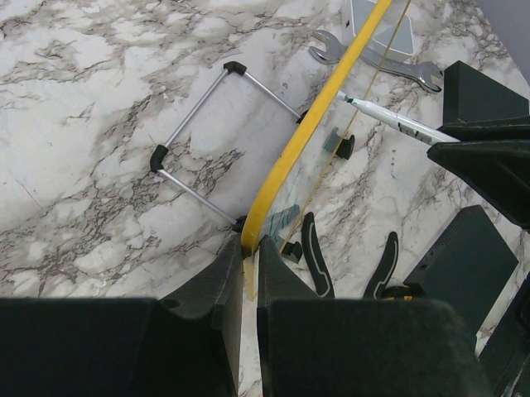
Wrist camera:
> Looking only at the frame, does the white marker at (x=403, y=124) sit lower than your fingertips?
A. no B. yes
A.
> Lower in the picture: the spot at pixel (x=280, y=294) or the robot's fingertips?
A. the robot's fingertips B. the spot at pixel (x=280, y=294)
B.
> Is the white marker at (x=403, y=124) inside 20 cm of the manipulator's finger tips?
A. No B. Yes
B.
